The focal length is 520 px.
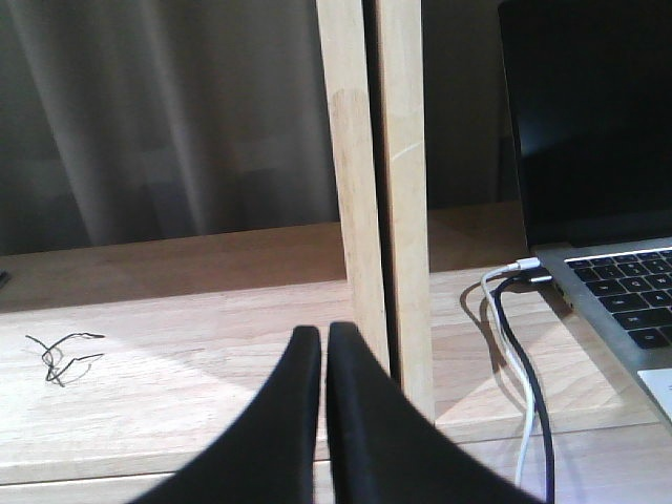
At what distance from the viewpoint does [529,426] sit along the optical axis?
1.008 feet

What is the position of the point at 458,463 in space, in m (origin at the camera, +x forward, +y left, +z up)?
(0.066, -0.017, -0.029)

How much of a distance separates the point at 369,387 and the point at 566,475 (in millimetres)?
310

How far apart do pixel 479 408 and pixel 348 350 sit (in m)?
0.25

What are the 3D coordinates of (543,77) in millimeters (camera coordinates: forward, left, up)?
(449, -189, 132)

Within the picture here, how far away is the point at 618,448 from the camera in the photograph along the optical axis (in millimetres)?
321

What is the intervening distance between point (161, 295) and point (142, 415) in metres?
0.15

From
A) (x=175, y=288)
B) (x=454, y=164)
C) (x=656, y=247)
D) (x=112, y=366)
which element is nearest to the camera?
(x=112, y=366)

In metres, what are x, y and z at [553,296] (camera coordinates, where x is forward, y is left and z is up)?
(0.408, -0.180, -0.051)

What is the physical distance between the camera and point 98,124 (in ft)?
1.99

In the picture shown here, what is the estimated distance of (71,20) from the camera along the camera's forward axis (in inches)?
21.85

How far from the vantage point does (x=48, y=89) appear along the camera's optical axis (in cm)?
57.8

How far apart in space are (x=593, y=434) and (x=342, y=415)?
0.30m

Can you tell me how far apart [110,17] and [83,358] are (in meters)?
0.37

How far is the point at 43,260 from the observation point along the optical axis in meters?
0.58

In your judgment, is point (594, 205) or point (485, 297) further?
point (594, 205)

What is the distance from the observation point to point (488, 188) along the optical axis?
2.092 feet

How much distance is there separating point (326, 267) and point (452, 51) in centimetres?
27.5

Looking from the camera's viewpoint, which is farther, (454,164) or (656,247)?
(454,164)

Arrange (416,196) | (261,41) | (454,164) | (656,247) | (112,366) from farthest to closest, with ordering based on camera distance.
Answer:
(454,164)
(261,41)
(656,247)
(112,366)
(416,196)

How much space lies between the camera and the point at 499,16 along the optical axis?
45.6 cm

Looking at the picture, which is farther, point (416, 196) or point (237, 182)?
point (237, 182)

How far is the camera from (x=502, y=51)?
1.491ft
